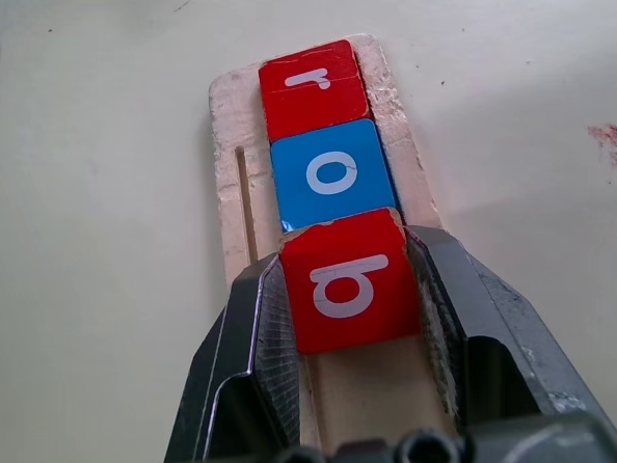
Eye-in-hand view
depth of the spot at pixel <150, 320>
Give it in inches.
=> 4.5 in.
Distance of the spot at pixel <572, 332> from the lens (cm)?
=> 9.5 cm.
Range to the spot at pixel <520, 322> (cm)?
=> 6.1 cm.
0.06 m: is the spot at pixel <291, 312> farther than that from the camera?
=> Yes.
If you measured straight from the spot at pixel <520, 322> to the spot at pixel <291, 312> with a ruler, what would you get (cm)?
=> 4.6 cm.
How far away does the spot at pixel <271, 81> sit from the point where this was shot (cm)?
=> 12.6 cm.
